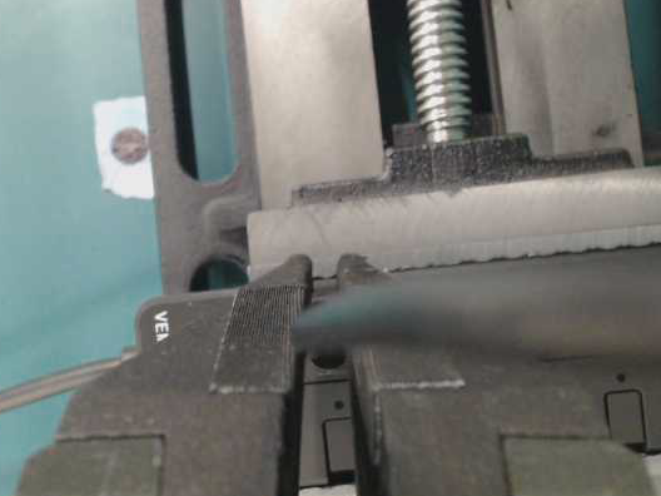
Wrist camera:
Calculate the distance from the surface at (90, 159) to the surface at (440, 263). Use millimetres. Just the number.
116
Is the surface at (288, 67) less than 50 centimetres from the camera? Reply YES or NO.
YES.
